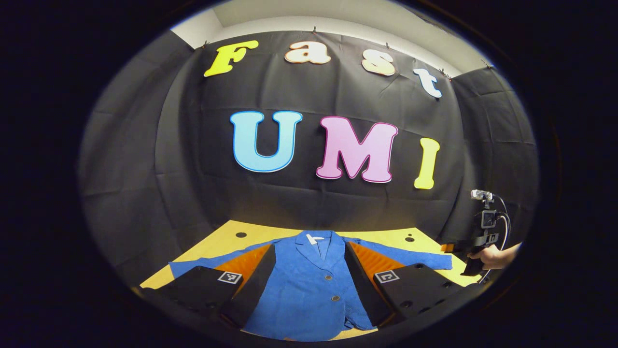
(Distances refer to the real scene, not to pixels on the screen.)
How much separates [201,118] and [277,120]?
1.283 feet

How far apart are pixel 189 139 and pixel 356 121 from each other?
0.78 m

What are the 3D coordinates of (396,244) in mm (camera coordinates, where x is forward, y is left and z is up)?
(512, -362, -313)

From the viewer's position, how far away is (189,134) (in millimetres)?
562

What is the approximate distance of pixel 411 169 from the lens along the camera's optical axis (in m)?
0.59

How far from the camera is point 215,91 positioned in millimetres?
510

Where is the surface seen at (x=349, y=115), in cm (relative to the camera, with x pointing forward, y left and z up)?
(54.9, -16.0, 27.8)

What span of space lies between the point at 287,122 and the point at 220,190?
1.518 feet

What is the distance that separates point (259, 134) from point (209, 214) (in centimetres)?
53.9

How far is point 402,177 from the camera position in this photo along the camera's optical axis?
1.981ft

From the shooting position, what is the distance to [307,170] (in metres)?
0.62

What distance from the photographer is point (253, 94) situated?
1.729 ft

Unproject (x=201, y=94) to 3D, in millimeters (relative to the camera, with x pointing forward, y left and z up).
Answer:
(507, 531, 468)

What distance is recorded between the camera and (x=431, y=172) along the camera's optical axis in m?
0.54

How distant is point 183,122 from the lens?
0.54m

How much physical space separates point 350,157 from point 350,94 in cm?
30.0

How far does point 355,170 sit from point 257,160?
1.309ft

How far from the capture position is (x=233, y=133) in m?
0.57
